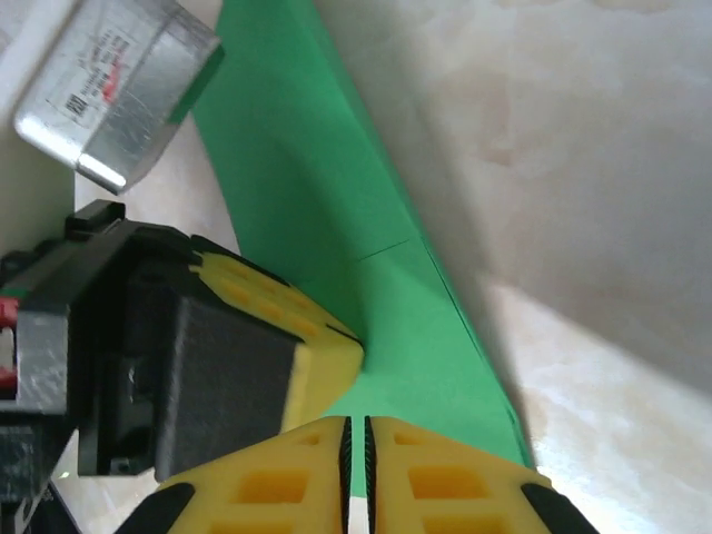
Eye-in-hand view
- Seen from the camera, which is farther off, pixel (354,428) or pixel (575,240)?
- Pixel (354,428) sits farther back.
- Give me the range from the camera to pixel (567,278). No need to be exact.
- I'd estimate 12 cm.
- Which is more close to camera, pixel (526,473) or pixel (129,162)?
- Pixel (526,473), by the look of it.
- the depth at pixel (17,231)? No need to be exact.
- It's about 12 cm away.
- I'm checking: pixel (357,45) further than 8.2 cm from the camera?
- Yes
